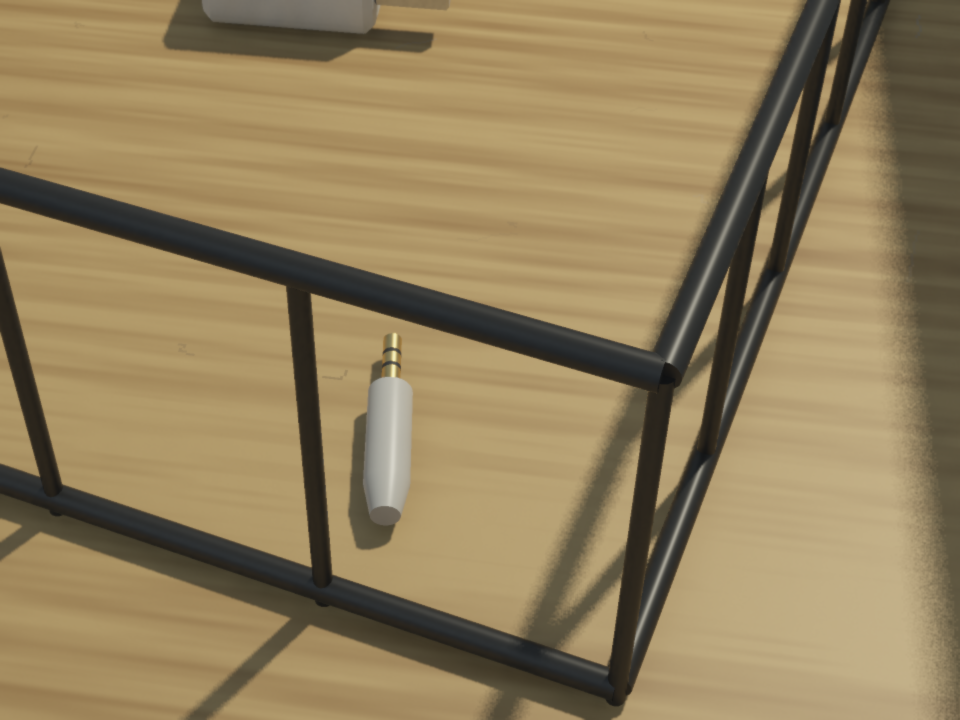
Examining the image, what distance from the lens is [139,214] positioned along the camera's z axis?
0.214 meters

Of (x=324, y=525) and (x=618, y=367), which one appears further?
(x=324, y=525)

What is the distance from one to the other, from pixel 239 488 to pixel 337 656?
0.130ft

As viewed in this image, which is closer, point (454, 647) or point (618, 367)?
point (618, 367)

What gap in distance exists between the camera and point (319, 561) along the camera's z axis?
25.4 cm

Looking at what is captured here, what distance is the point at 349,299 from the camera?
207 mm

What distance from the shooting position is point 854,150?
349 mm

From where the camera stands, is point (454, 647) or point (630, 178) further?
point (630, 178)

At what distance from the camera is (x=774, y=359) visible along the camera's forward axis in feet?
0.998

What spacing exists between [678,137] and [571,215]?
0.119ft

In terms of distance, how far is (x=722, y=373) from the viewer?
0.265 meters

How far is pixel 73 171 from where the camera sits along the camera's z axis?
1.112 feet

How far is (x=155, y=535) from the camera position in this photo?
26.6 cm

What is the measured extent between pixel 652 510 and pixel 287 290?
0.188 ft

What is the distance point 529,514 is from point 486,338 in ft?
0.264

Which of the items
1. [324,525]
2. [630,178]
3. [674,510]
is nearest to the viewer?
[324,525]

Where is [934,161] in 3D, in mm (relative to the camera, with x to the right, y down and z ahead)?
(99, -43, 347)

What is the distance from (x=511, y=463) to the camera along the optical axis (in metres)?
0.285

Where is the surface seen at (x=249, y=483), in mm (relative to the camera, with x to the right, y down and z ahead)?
(-40, 22, 280)

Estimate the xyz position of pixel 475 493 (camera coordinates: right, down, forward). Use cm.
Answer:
(-0.1, 2.3, 28.0)

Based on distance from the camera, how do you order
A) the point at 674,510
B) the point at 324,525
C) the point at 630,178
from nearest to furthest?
the point at 324,525
the point at 674,510
the point at 630,178

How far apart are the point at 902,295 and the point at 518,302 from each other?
0.076 metres

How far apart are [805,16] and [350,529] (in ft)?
0.371
